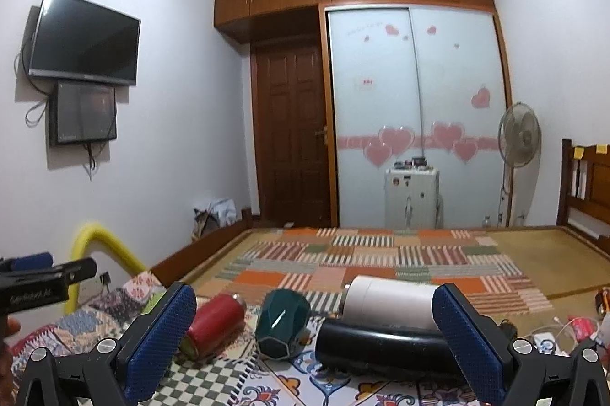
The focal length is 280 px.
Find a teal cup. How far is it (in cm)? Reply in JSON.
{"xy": [282, 330], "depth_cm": 32.2}
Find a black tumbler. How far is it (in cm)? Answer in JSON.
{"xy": [380, 346], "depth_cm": 27.0}
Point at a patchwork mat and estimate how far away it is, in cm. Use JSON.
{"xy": [367, 266], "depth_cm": 102.6}
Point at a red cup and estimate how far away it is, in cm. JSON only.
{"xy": [216, 323], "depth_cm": 34.6}
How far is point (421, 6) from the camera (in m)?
1.751
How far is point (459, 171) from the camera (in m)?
2.014
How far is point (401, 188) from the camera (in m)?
1.795
